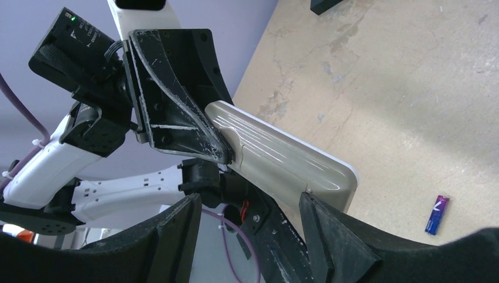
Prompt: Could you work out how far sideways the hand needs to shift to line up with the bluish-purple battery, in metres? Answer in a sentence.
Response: That's 0.203 metres right.

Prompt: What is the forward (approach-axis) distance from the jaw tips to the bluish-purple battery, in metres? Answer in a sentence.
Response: It's 0.059 metres.

